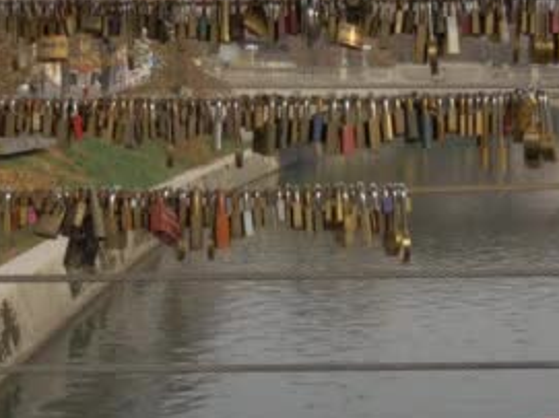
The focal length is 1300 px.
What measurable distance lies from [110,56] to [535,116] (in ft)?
6.61

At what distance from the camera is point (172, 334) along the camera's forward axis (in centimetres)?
2112

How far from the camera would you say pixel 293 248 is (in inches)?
1154

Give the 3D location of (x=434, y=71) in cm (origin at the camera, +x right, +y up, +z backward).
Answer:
(49, 44, -416)

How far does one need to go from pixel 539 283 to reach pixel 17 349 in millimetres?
10323

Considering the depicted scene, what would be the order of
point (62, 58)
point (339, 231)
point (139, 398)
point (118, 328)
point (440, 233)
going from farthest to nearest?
point (440, 233) > point (118, 328) > point (139, 398) > point (62, 58) > point (339, 231)

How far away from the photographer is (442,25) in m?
4.00

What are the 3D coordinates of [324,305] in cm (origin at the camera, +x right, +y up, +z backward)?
(79, -169, -2272)

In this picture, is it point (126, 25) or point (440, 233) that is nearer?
point (126, 25)

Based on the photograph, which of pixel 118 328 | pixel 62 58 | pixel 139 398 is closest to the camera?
pixel 62 58

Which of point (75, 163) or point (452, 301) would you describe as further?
point (75, 163)

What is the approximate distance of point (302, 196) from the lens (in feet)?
12.8

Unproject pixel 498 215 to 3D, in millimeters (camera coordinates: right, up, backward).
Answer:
(5875, -167, -35155)

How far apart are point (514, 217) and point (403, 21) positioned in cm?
3124

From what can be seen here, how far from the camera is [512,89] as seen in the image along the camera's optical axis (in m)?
3.99

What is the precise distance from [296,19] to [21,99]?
88 cm

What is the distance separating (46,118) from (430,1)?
122 centimetres

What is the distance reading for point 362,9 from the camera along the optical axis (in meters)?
3.98

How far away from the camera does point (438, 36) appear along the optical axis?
403cm

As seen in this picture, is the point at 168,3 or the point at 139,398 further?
the point at 139,398

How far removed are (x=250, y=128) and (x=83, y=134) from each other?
51 centimetres

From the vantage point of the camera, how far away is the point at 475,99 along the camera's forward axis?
3.93 meters

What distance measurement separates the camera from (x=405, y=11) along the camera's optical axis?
3.98 metres
